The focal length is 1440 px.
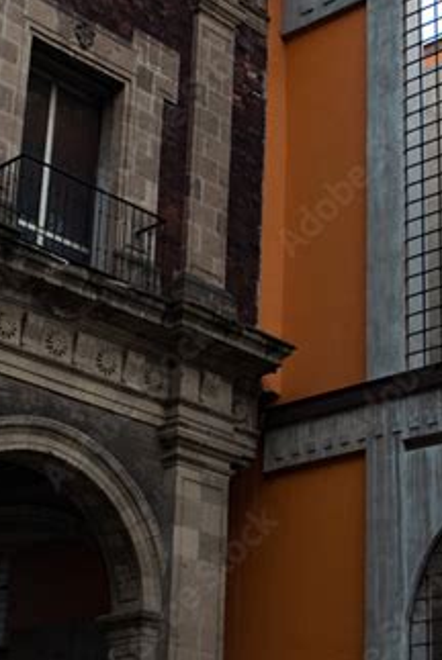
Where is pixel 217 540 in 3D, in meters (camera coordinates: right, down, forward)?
(-0.03, 2.26, 15.32)

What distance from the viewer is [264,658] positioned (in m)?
15.6

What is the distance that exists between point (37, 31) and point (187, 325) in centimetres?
350

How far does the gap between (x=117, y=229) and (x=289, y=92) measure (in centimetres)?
386

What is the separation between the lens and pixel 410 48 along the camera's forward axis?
55.7 feet

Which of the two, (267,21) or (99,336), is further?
(267,21)

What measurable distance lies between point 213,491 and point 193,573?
1.00 meters

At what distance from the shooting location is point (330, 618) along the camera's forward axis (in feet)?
49.7

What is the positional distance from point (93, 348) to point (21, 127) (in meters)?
2.37

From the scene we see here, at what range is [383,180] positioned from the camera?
16535 millimetres

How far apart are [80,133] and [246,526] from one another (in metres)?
4.81

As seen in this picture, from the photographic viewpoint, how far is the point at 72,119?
16162 millimetres

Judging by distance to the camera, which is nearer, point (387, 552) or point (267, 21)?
point (387, 552)

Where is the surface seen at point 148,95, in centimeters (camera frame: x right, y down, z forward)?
(-82, -265, 1643)

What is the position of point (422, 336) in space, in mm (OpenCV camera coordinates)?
(2207, 68, 15707)

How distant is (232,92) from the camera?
17.4 metres

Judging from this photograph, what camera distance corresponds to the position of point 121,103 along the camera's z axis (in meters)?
16.2

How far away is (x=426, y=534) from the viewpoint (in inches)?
575

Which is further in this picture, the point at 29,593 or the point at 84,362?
the point at 29,593

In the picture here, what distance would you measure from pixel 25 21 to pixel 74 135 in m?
1.40

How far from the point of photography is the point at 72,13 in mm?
15927
